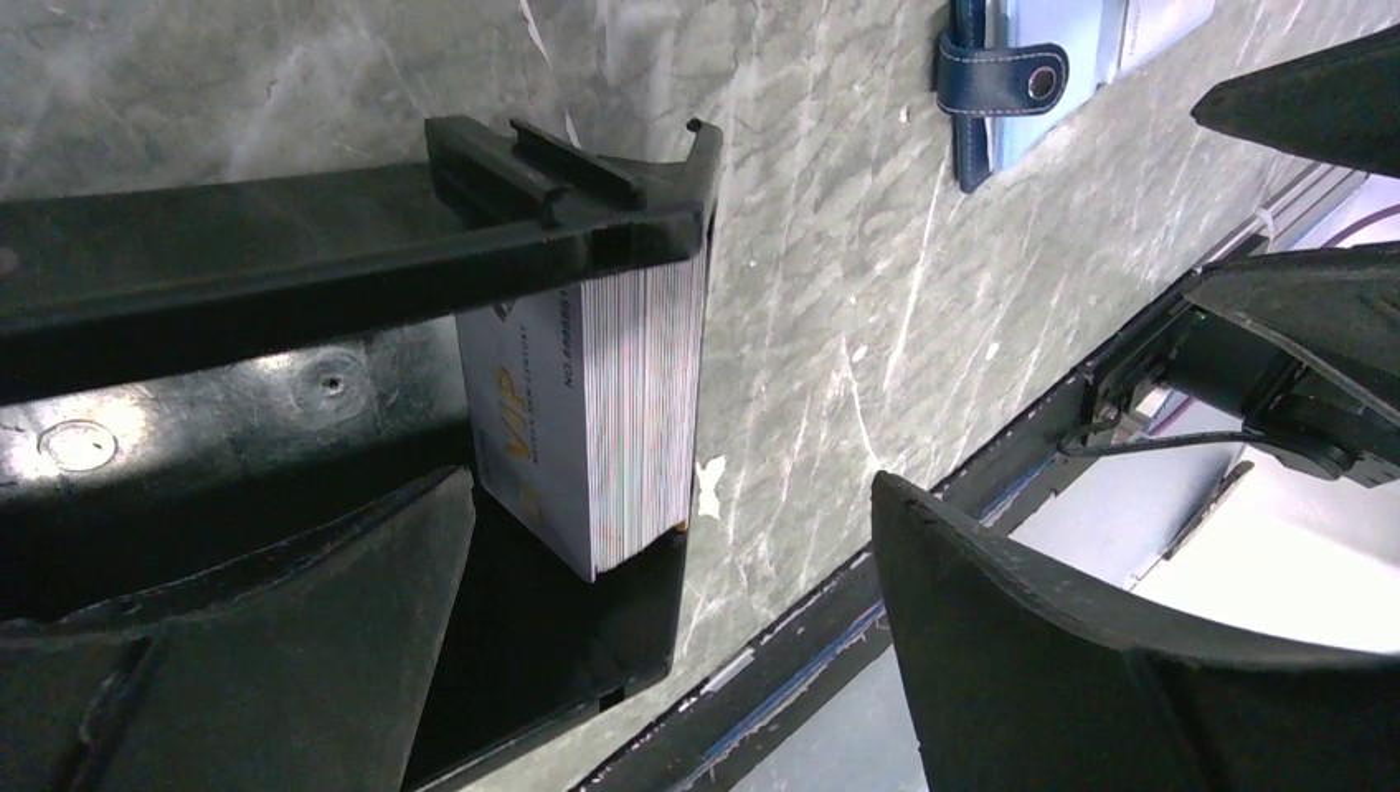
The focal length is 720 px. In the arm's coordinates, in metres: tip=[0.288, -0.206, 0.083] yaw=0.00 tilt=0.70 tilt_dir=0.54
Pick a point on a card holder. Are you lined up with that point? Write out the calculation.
Card holder: at (1032, 53)
Spot straight below the gripper: (625, 443)
Offset right in the image ≈ 0.166 m
Offset up in the image ≈ 0.070 m
Image right, in the arm's axes = (cos(yaw), sin(yaw)) = (cos(0.00), sin(0.00)) = (1.000, 0.000)
Image up, in the arm's axes = (-sin(yaw), cos(yaw)) = (0.000, 1.000)
Move = offset right · image right + offset up · image up = 0.166 · (1.000, 0.000) + 0.070 · (0.000, 1.000) = (0.166, 0.070) m
New position = tip + move = (0.288, -0.206) + (0.166, 0.070) = (0.454, -0.136) m
Length of the move = √(0.166² + 0.070²) = 0.180 m
Lined up (within 0.02 m)? 0.180 ≥ 0.02, so no
